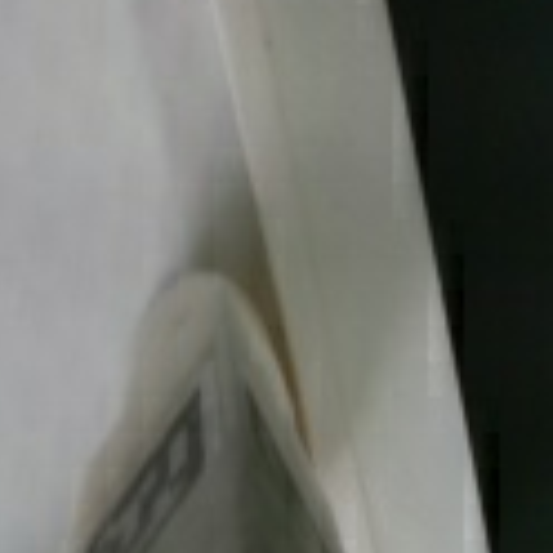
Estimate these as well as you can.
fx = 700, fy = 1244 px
[request] Along the viewing direction, how far away is pixel (x=408, y=519)? Answer in a sentence.
[reply] In this image, the depth of pixel (x=408, y=519) is roughly 13.0 cm.
[request] Along the viewing direction, how far away is pixel (x=537, y=425)? Answer in a sentence.
[reply] In this image, the depth of pixel (x=537, y=425) is roughly 16.2 cm.
[request] Along the viewing direction, how far away is pixel (x=95, y=416)? Answer in a sentence.
[reply] In this image, the depth of pixel (x=95, y=416) is roughly 14.8 cm.
[request] Along the viewing direction, how far away is pixel (x=470, y=314)? Answer in a sentence.
[reply] In this image, the depth of pixel (x=470, y=314) is roughly 15.8 cm.
[request] Along the viewing direction, how far away is pixel (x=140, y=104)? Answer in a sentence.
[reply] In this image, the depth of pixel (x=140, y=104) is roughly 14.3 cm.
[request] Along the viewing direction, how far away is pixel (x=28, y=109)? Answer in a sentence.
[reply] In this image, the depth of pixel (x=28, y=109) is roughly 14.1 cm.
[request] please estimate depth for pixel (x=510, y=216)
Answer in a sentence.
[reply] Relative to the camera, pixel (x=510, y=216) sits at a depth of 15.7 cm.
